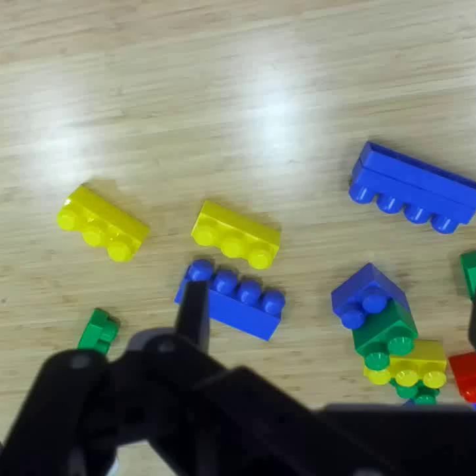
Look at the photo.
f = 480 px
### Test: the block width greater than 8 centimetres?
Nope.

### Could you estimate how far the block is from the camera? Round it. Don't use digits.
Fifty centimetres.

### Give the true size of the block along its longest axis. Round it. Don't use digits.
Fourteen centimetres.

